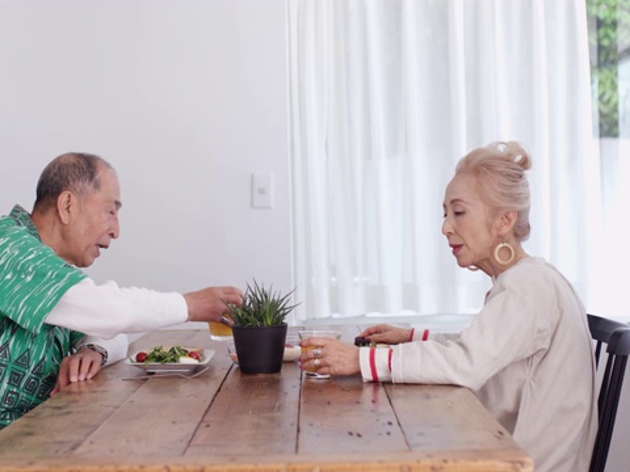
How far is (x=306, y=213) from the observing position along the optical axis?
137 inches

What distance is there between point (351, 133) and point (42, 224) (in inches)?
58.0

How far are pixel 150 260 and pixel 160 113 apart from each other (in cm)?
53

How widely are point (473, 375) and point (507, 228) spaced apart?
447mm

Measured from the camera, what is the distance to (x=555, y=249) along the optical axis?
3.42 metres

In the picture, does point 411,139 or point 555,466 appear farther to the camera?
point 411,139

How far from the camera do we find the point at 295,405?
157 cm

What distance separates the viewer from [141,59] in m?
3.37

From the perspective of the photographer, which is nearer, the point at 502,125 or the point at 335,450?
the point at 335,450

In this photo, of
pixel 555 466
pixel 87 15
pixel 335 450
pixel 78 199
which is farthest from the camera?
pixel 87 15

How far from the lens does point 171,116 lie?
337cm

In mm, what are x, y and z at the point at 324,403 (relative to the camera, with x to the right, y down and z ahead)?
(17, 282, 1593)

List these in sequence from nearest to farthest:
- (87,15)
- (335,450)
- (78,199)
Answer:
1. (335,450)
2. (78,199)
3. (87,15)

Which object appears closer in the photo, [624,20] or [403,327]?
[403,327]

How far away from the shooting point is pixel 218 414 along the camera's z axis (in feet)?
4.96

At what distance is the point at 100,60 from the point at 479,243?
183 cm

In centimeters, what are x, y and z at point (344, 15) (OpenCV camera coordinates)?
(11, -80, 343)

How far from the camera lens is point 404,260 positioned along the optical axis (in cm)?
345

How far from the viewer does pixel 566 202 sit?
3.44 meters

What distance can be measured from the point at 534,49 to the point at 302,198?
995 millimetres

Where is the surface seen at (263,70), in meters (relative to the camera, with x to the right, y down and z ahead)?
(-0.19, -0.59, 3.37)

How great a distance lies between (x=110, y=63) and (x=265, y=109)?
1.90 feet

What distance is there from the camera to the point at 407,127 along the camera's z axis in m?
3.43
